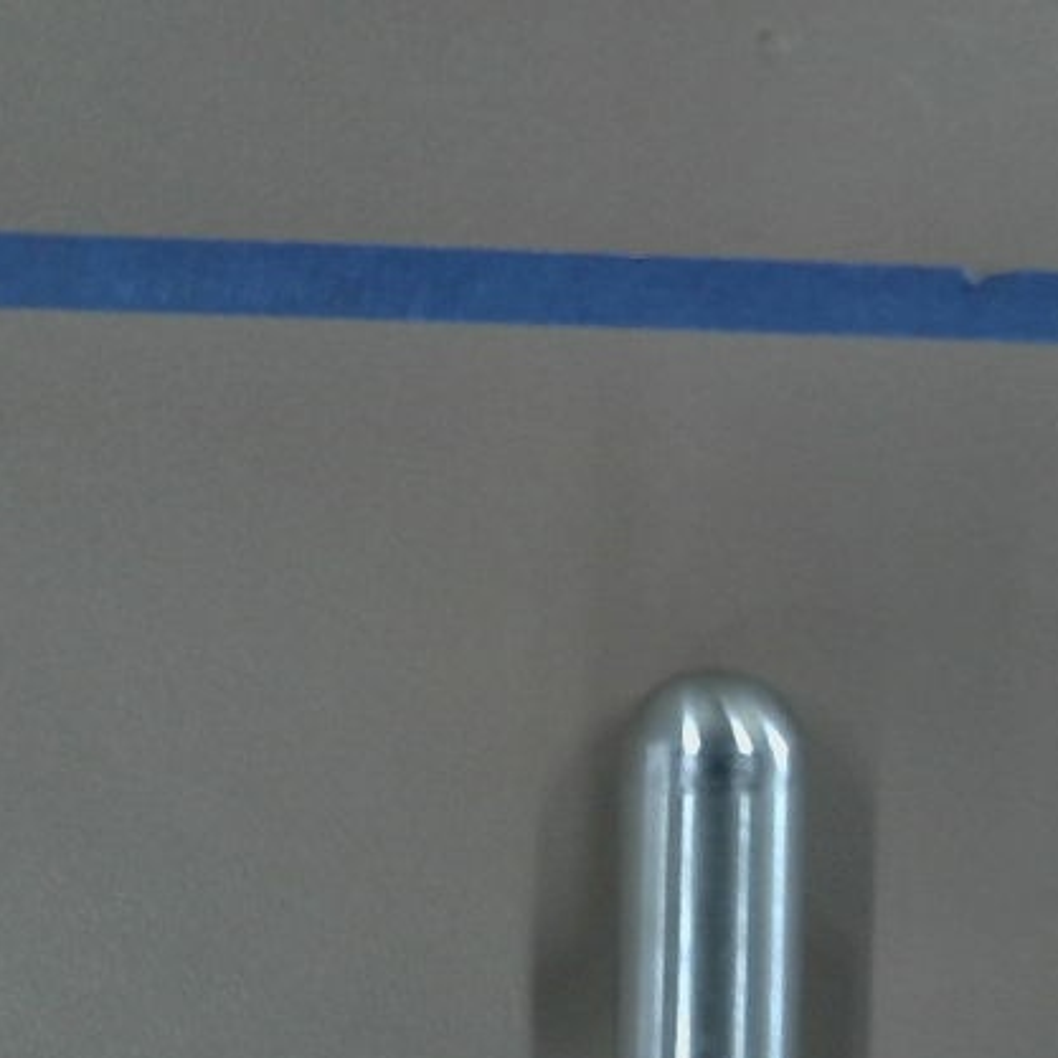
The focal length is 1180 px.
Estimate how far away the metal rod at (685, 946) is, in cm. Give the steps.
Real size ≈ 2.3 cm
Edges: (622, 945), (797, 949)
Apparent size = sqrt((797 - 622)^2 + (949 - 945)^2) = 175 px
Depth = focal length * real size / apparent size = 1180 * 2.3 / 175 = 15.5 cm
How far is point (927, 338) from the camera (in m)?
0.160
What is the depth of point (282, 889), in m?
0.165
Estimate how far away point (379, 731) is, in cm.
16.3
